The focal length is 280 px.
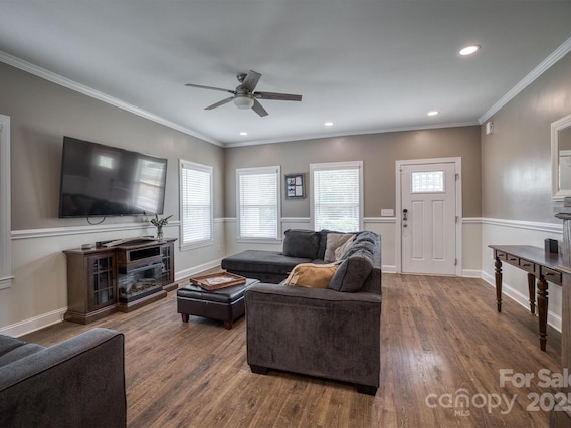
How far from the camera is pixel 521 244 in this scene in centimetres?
346

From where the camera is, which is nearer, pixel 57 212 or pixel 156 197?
pixel 57 212

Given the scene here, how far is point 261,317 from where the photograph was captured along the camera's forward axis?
2039 millimetres

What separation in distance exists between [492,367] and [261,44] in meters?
3.27

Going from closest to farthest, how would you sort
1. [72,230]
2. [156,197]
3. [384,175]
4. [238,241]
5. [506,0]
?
[506,0]
[72,230]
[156,197]
[384,175]
[238,241]

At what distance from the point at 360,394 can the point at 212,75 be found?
3238mm

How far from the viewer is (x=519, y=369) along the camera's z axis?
2137 millimetres

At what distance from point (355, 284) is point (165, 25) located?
8.17ft

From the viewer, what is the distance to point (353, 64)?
9.35 feet

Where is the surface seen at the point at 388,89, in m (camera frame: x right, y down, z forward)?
(1.29, -1.55, 3.48)

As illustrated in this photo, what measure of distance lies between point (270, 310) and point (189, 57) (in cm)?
246

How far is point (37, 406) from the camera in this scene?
95cm

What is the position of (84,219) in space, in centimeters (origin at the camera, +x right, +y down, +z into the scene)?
(-246, 7, 335)

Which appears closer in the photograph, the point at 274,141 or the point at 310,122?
the point at 310,122

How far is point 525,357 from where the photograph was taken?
2.30 meters

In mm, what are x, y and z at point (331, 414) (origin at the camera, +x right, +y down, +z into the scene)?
(275, 1213, 1676)

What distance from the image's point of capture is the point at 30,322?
2789mm

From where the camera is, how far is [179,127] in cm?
482

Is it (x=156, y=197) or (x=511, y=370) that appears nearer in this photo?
(x=511, y=370)

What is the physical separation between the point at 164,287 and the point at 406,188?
4386 mm

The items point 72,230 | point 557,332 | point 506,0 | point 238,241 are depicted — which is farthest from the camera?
point 238,241

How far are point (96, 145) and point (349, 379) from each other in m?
3.61

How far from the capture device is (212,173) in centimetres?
582
